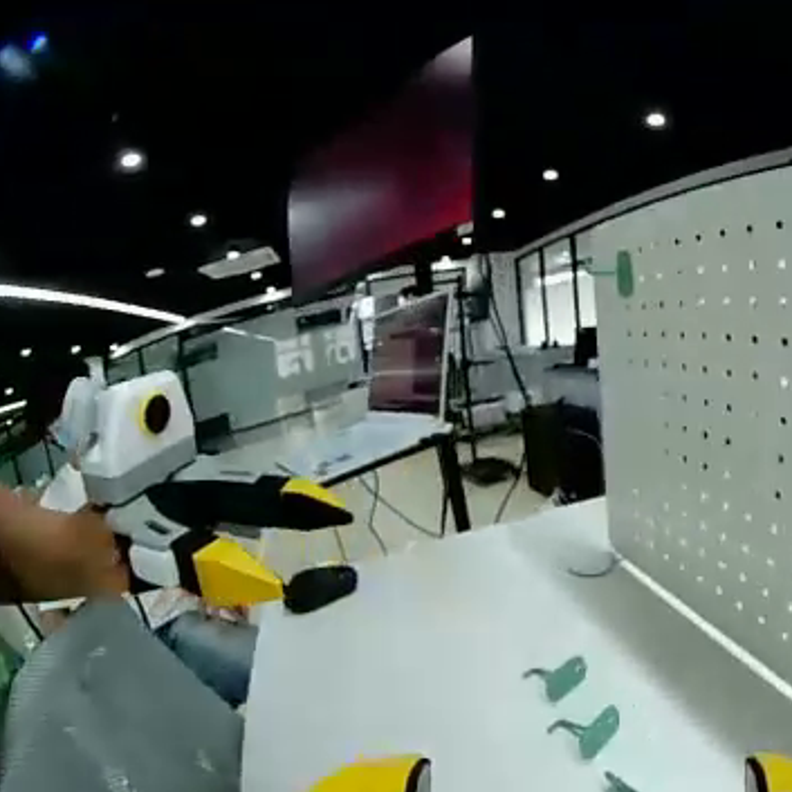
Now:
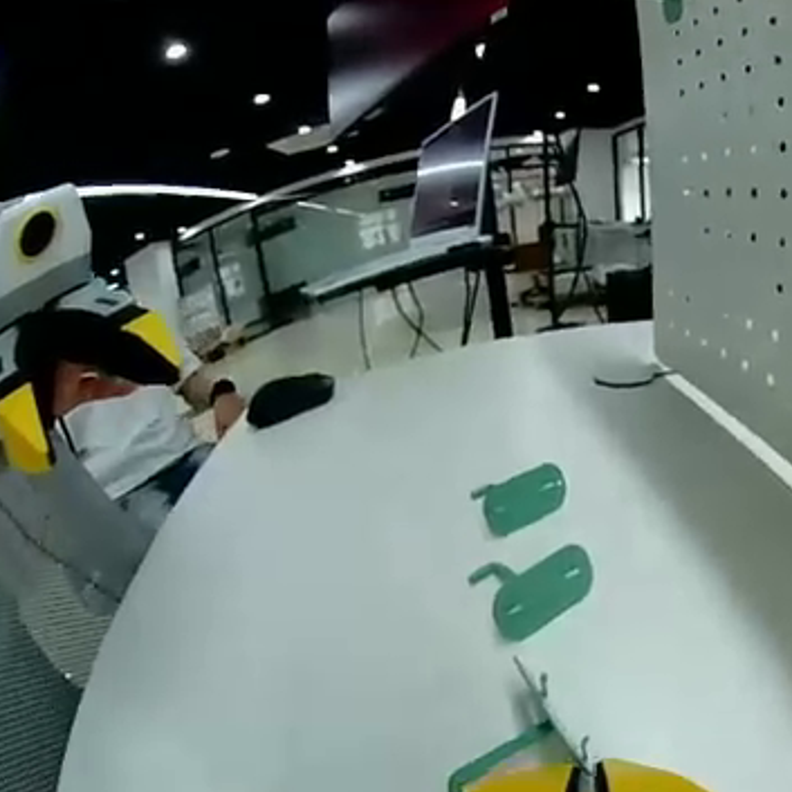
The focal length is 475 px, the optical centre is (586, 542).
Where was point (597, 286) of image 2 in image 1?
[509, 415]
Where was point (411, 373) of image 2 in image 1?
[415, 561]
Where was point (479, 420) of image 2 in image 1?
[499, 614]
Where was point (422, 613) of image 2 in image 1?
[527, 755]
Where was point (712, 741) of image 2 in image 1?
[703, 789]
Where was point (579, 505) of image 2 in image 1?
[598, 678]
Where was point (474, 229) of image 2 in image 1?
[438, 419]
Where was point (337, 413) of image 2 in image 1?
[368, 601]
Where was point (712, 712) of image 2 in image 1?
[700, 776]
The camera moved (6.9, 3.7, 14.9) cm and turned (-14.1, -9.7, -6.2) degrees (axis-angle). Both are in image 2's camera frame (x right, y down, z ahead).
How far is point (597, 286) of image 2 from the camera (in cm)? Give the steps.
Same point in image 1: (509, 415)
Lens distortion: too large to triangulate
Depth ≈ 413.8 cm
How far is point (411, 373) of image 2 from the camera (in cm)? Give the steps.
Same point in image 1: (415, 561)
Lens distortion: too large to triangulate
Depth ≈ 43.9 cm
